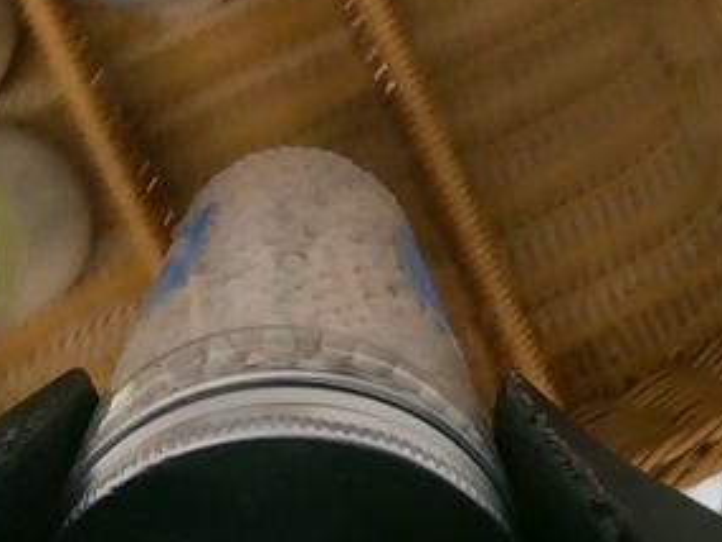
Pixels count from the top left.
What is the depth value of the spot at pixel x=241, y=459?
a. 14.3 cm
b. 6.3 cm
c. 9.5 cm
c
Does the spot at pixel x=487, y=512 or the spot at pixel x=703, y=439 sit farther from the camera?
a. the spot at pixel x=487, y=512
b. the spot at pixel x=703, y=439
b
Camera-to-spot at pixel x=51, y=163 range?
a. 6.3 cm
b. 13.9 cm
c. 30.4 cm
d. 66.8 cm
c
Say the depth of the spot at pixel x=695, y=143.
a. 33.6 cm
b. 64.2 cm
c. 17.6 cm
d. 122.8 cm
a
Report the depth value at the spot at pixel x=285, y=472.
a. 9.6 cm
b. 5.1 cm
a
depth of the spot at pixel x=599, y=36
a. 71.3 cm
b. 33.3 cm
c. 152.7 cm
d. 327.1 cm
b
